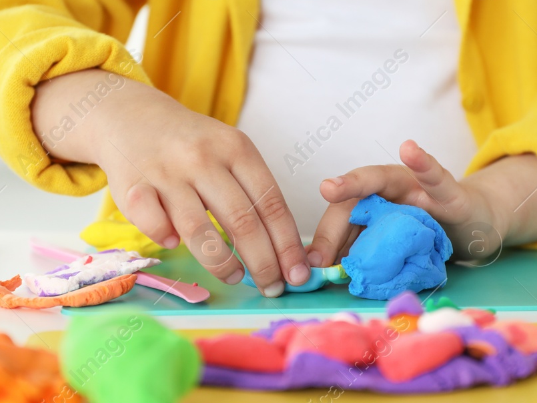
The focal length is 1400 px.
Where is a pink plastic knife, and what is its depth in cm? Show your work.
Location: (141, 276)
Endpoints: (29, 242), (207, 297)
Span in the image = √((207 - 29)² + (297 - 242)²) = 186 px
Actual span ≈ 8.7 cm
Depth = focal length × actual span / span in the image = 1400 × 8.7 / 186 = 65.5 cm
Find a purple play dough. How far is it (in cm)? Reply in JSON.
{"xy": [375, 379], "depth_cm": 51.1}
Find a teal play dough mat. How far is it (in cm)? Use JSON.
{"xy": [459, 288], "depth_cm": 66.6}
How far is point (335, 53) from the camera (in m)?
0.912
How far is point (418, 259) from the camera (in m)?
0.649
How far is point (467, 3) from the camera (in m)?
0.899
